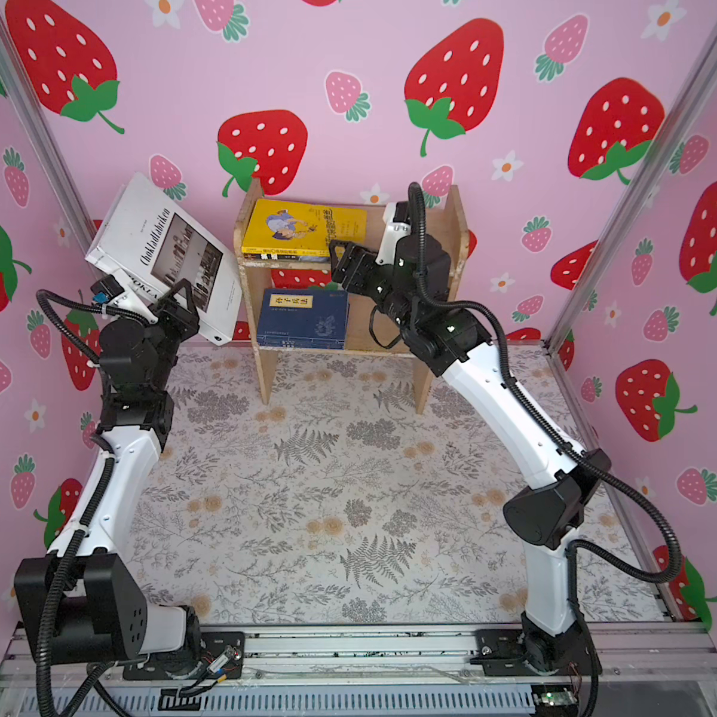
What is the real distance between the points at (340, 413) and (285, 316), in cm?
29.9
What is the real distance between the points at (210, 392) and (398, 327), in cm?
67.8
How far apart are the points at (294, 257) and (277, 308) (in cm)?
19.6
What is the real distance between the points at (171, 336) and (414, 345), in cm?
36.1
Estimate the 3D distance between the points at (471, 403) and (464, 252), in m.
0.310
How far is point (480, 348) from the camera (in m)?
0.546
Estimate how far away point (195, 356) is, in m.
1.220
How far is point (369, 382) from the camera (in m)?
1.158
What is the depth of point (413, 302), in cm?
55.4
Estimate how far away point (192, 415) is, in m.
1.091
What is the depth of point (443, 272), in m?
0.532
